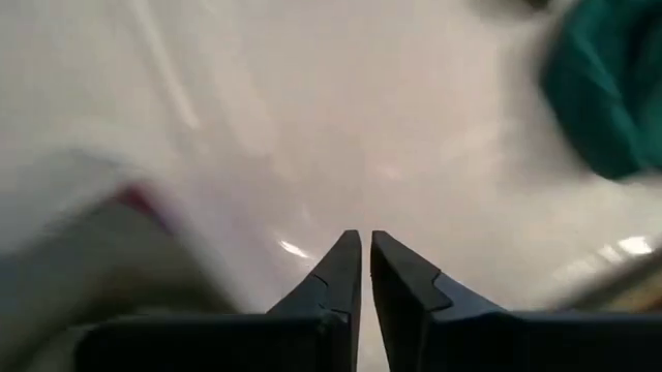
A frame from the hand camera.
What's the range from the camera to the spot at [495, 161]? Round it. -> Depth: 0.32 m.
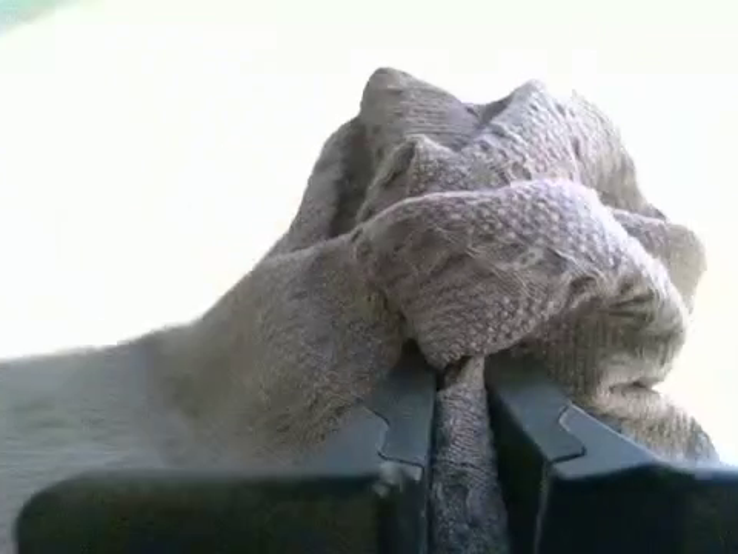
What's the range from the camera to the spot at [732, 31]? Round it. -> Depth: 0.28 m.
